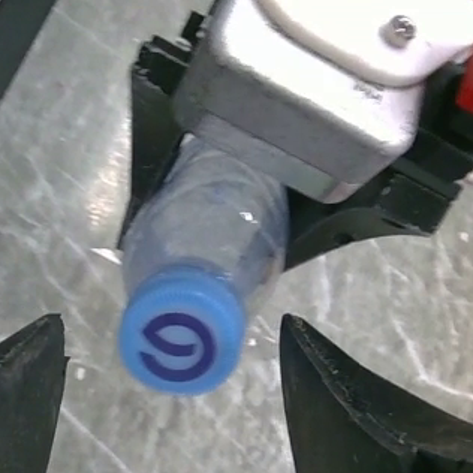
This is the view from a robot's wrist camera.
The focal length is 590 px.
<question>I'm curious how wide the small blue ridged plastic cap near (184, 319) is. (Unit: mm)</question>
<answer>29 millimetres</answer>
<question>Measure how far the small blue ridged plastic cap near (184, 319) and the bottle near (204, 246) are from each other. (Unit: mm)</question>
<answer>27 millimetres</answer>
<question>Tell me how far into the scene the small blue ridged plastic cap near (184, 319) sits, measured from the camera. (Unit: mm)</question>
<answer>140 millimetres</answer>
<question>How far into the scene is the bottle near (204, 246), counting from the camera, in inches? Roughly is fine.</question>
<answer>6 inches</answer>
